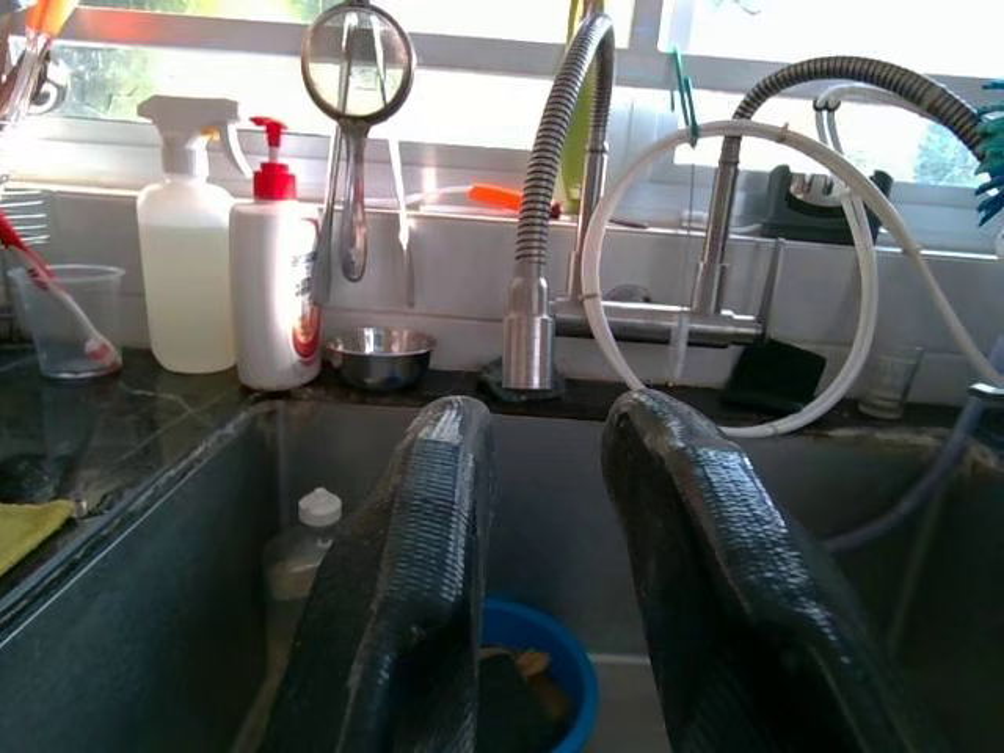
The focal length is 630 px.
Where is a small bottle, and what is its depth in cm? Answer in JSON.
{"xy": [294, 556], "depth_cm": 43.5}
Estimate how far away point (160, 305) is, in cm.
46.0
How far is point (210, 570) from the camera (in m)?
0.36
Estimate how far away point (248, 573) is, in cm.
41.7
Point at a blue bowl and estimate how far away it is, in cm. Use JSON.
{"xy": [513, 626], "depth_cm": 49.5}
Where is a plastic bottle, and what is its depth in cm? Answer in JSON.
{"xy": [273, 228], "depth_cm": 43.0}
